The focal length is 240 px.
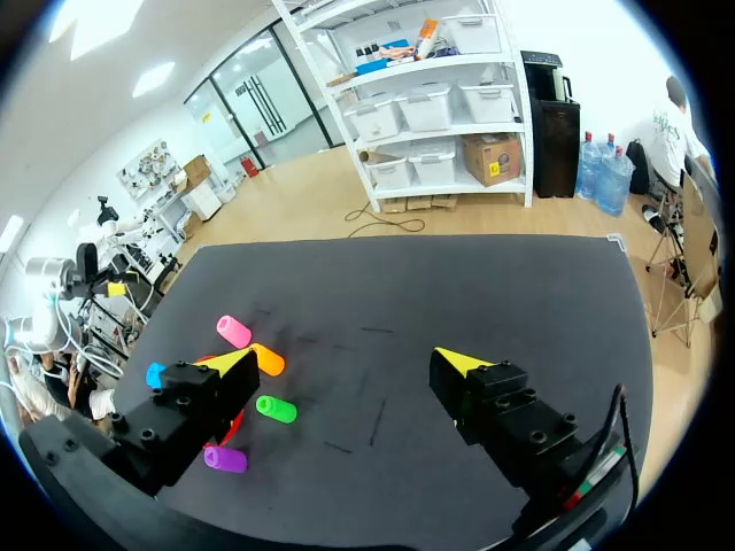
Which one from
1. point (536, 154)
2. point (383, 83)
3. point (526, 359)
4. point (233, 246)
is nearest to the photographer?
point (526, 359)

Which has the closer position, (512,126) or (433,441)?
(433,441)

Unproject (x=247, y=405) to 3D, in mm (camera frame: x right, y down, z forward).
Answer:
(-159, 207, 298)

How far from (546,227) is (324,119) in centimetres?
295.8

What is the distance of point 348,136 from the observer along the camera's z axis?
4.418ft

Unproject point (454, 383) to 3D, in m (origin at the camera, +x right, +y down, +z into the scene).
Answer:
(0.039, 0.045, 0.082)

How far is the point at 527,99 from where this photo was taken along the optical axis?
2.430ft

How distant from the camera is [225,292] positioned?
515 millimetres

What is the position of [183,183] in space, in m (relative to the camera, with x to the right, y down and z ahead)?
(-2.567, -1.289, 2.841)

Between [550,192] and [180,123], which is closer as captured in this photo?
[550,192]

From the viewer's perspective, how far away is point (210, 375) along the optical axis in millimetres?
67

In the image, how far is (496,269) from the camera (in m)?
0.302

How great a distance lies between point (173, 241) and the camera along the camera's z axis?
301.0 centimetres

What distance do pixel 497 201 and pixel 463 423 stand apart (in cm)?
163.2

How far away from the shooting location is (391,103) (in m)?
1.084

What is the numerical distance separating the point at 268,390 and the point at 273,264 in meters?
0.278

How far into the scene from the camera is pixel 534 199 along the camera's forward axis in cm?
122.3

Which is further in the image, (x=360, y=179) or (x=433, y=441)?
(x=360, y=179)

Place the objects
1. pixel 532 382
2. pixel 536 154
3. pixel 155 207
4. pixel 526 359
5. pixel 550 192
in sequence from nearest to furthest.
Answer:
pixel 532 382 < pixel 526 359 < pixel 536 154 < pixel 550 192 < pixel 155 207

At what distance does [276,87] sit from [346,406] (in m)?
3.663

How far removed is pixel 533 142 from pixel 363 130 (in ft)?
3.436

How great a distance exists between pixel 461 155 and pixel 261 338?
159.1cm

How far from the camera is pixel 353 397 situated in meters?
0.263
